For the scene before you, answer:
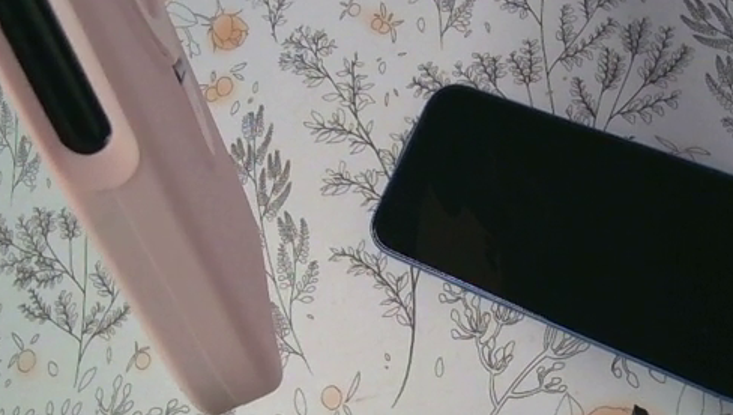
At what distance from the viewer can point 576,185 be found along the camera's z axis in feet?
0.728

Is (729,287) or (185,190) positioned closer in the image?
(185,190)

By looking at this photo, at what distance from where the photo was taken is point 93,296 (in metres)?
0.282

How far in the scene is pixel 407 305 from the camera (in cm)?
23.8

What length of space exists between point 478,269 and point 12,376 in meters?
0.202

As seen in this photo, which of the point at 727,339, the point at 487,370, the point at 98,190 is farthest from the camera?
the point at 487,370

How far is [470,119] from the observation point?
0.241 meters

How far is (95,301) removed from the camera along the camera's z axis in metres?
0.281

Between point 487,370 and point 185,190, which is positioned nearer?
point 185,190

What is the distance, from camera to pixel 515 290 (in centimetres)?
21.9

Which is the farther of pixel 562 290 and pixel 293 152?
pixel 293 152

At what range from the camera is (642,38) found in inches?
9.28

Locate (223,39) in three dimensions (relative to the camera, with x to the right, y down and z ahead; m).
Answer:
(-0.061, -0.073, 0.294)

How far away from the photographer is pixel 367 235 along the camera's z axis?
25.0cm

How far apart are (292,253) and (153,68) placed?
0.180 metres

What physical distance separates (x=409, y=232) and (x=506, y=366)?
5.9 centimetres

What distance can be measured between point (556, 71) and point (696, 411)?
13.2 cm

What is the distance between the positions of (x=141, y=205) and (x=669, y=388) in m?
0.189

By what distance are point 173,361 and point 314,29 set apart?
0.219 m

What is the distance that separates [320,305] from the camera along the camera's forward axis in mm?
249

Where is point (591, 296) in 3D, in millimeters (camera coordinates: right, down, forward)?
(76, 30, 210)

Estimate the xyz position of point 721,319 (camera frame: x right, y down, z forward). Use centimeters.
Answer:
(11.5, 3.6, 19.4)

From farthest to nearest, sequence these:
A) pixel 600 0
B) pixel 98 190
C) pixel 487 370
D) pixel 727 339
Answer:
pixel 600 0
pixel 487 370
pixel 727 339
pixel 98 190
